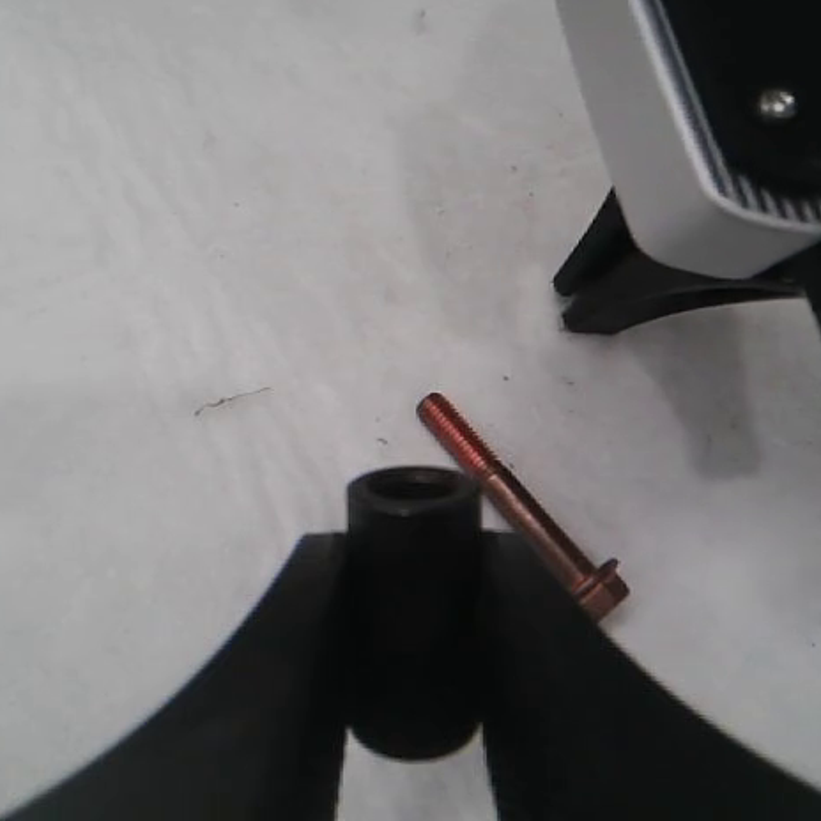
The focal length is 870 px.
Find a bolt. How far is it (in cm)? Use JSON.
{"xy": [517, 499], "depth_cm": 22.9}
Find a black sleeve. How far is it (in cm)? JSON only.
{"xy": [411, 618], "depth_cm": 10.4}
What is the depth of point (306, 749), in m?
0.077
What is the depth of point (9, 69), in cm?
28.2
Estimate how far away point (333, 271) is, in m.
0.267
